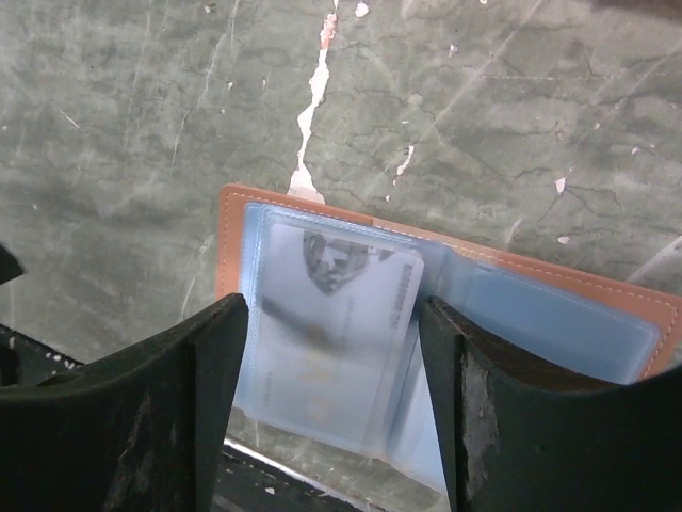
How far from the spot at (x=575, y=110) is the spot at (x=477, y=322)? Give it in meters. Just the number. 0.072
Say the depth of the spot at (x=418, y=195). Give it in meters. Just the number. 0.142
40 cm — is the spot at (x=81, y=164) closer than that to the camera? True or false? True
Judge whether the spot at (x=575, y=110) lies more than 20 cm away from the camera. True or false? False
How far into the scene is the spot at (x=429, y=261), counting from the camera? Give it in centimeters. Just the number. 14.2
